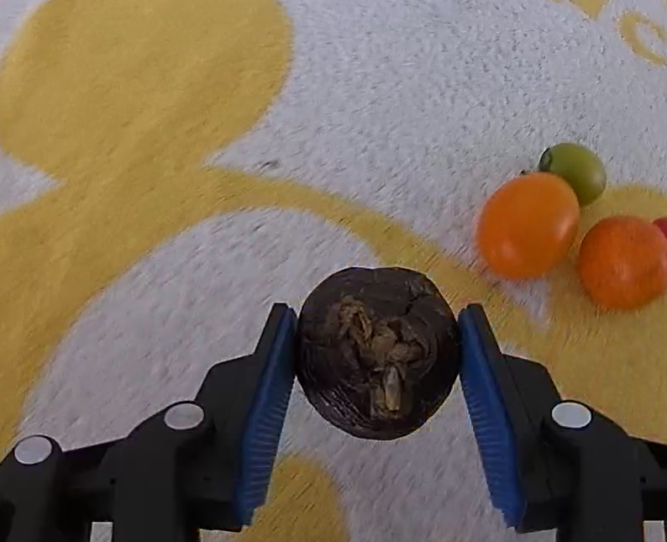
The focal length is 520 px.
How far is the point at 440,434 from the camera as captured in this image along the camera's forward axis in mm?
170

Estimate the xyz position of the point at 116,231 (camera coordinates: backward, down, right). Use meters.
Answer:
(-0.184, -0.013, -0.083)

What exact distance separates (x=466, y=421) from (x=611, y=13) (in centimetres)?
26.2

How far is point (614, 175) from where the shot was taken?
21.6 centimetres

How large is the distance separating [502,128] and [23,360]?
0.725 feet

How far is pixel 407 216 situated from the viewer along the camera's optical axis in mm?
198

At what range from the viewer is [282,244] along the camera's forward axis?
0.189 m

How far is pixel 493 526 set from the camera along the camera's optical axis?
15.9 centimetres

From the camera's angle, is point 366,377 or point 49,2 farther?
point 49,2

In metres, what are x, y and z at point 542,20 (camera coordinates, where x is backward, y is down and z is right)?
(-0.248, -0.138, 0.117)

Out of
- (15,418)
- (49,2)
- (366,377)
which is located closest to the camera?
(366,377)

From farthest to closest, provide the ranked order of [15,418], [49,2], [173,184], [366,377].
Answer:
[49,2], [173,184], [15,418], [366,377]

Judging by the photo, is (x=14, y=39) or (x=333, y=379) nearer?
(x=333, y=379)

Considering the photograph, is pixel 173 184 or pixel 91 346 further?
pixel 173 184

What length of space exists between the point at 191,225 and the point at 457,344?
0.372ft

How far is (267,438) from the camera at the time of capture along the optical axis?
0.305 feet

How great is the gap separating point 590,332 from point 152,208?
0.581 ft

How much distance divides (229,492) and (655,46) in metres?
0.329

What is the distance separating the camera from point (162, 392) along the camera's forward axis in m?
0.167

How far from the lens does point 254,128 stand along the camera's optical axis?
20.5 cm

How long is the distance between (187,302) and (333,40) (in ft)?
0.453

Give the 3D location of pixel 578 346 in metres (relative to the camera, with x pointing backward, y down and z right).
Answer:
(-0.185, 0.032, 0.094)

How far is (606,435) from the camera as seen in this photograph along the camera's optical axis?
2.85 inches
